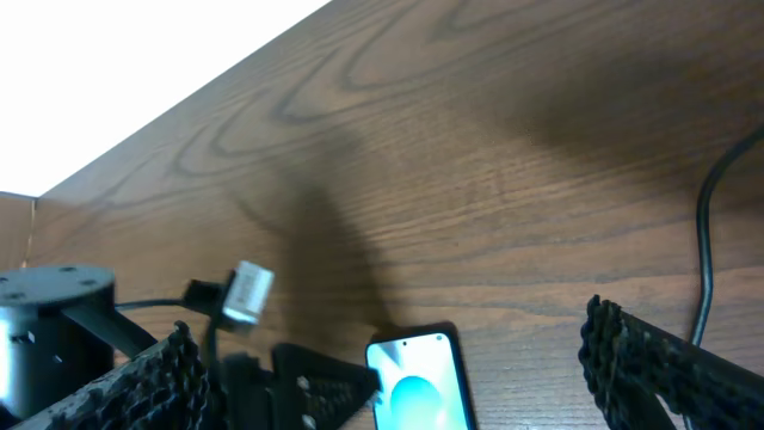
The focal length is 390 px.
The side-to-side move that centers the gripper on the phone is 0.024 m right.
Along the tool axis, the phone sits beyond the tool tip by 0.141 m.
